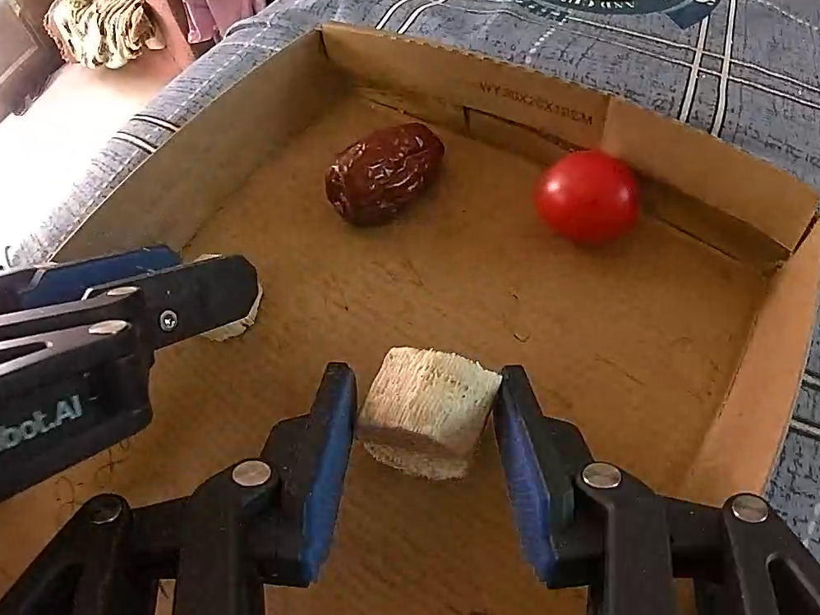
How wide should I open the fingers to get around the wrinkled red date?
roughly 28 mm
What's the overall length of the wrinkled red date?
roughly 43 mm
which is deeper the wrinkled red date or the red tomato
the wrinkled red date
